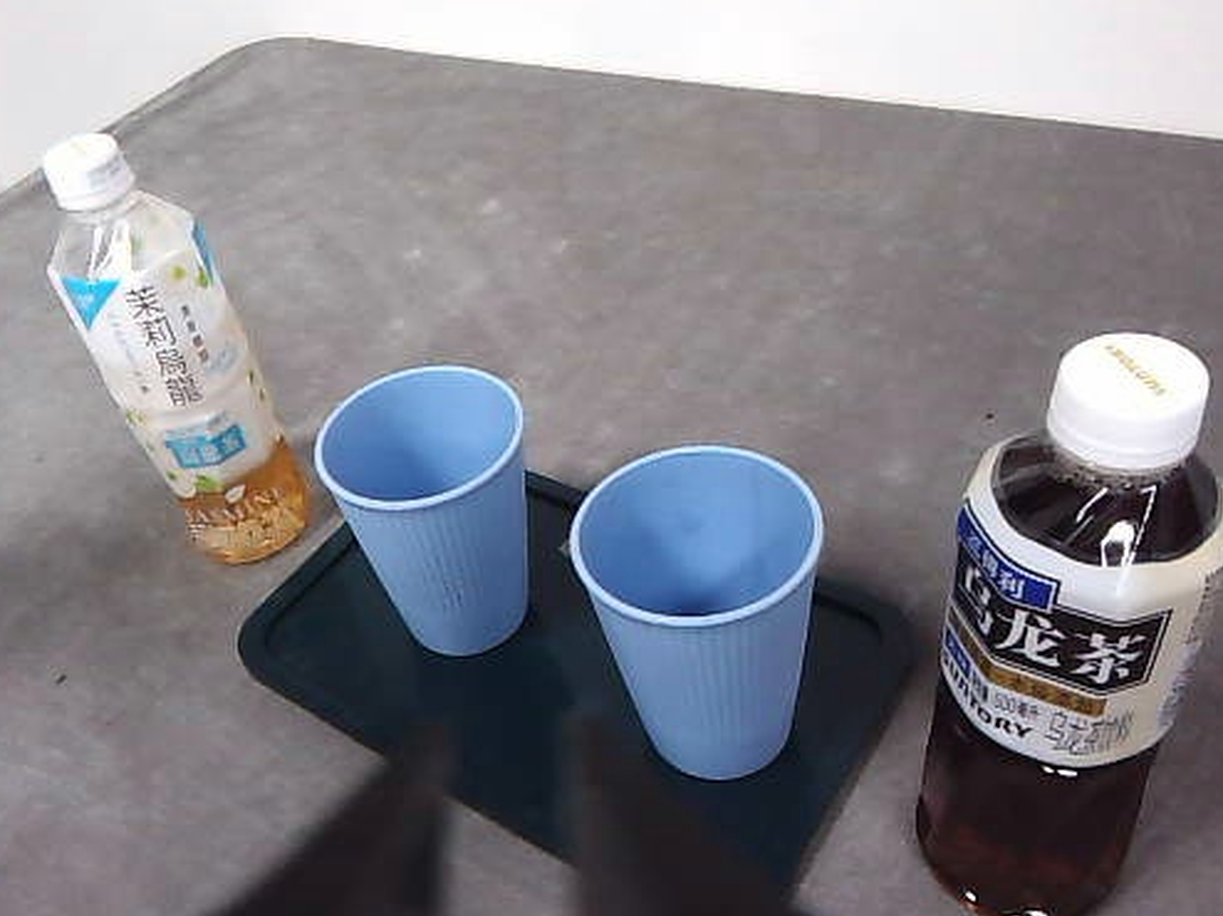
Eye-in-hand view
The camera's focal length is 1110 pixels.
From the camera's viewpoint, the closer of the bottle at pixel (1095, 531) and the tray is the bottle.
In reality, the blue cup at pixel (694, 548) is 6.9 cm wide.
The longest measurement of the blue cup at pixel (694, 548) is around 11.5 cm.
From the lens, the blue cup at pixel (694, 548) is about 41.7 cm away.
